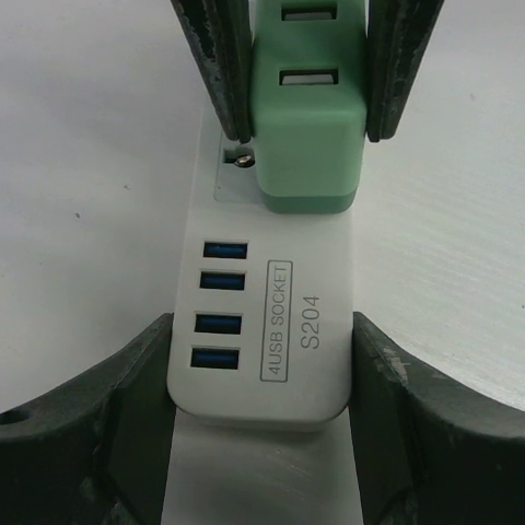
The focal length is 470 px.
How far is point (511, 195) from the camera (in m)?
0.174
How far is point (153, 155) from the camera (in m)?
0.184
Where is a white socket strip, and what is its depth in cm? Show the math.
Pixel: (260, 358)
Opposite edges: (182, 259), (352, 277)
Size in the image = sqrt((352 - 182)**2 + (277 - 259)**2) = 171 px
Physical size ~ 4.8 cm
Distance = focal length * physical size / size in the image = 470 * 4.8 / 171 = 13.2 cm
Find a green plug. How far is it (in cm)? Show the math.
Pixel: (308, 46)
Opposite edges: (251, 106), (365, 106)
Size in the image = 365 - 251 = 114 px
Physical size ~ 2.3 cm
Distance = focal length * physical size / size in the image = 470 * 2.3 / 114 = 9.5 cm
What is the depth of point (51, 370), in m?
0.153
